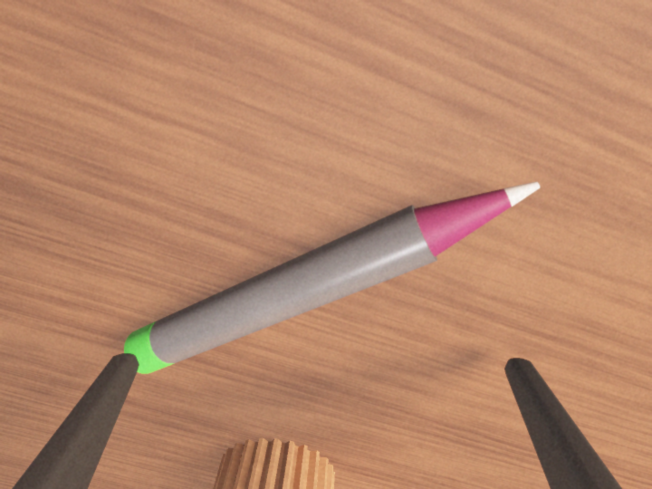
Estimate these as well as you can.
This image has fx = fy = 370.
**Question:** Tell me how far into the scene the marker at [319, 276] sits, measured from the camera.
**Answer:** 3.5 in

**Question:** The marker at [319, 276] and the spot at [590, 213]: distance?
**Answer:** 2.6 in

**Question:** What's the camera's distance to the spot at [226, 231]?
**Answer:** 3.9 in

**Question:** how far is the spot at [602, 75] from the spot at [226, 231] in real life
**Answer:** 3.5 in

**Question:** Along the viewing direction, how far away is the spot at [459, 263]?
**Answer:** 3.9 in

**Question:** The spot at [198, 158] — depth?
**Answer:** 3.5 in

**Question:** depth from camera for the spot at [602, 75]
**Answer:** 2.9 in

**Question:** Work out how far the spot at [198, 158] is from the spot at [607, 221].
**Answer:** 3.9 in

